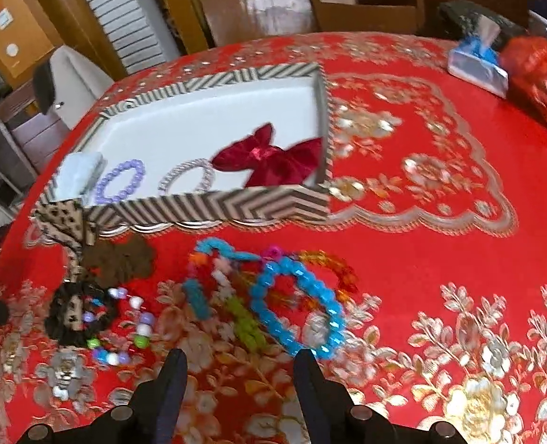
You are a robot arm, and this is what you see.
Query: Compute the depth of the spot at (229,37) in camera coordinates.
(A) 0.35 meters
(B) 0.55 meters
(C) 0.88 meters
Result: C
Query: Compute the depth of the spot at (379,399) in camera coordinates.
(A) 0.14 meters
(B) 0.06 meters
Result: A
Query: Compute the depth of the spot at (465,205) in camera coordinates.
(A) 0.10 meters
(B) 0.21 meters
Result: B
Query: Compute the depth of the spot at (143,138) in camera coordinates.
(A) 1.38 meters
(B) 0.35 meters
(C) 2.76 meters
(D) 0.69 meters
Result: B
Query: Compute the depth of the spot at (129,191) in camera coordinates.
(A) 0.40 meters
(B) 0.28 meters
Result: B
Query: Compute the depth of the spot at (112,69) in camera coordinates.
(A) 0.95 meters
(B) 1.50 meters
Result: A
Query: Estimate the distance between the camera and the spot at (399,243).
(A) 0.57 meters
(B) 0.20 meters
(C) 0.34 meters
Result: B
